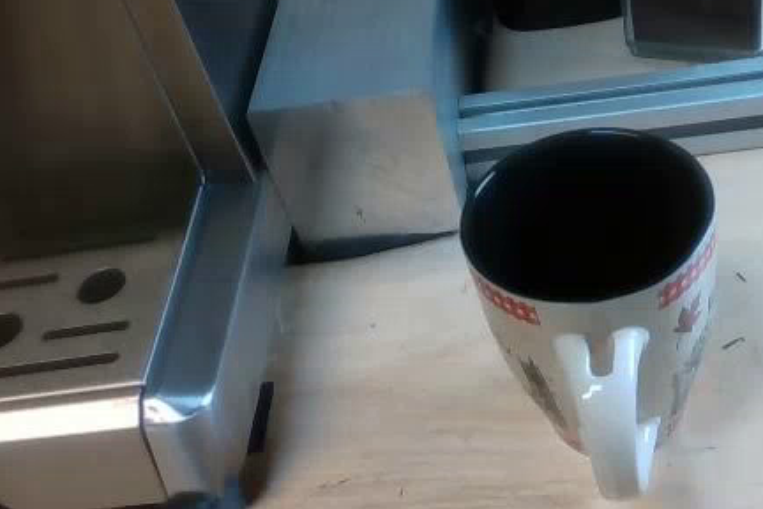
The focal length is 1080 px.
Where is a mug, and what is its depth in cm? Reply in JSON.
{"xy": [592, 278], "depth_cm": 40.3}
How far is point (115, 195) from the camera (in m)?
0.461
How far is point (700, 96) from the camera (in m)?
0.496
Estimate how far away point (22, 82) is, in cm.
42.2
